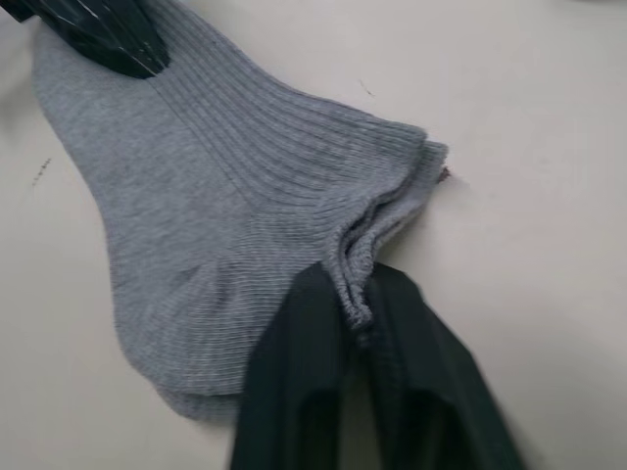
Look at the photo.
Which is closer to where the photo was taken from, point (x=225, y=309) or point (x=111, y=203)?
Point (x=225, y=309).

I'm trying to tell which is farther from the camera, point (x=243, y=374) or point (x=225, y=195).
Point (x=225, y=195).

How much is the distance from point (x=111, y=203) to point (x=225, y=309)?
2.7 inches.

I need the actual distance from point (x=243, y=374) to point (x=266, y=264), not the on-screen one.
1.0 inches.

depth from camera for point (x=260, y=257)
3.8 inches.

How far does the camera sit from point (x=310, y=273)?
3.1 inches.

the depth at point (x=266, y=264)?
3.7 inches.

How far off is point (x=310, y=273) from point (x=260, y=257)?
0.9 inches.

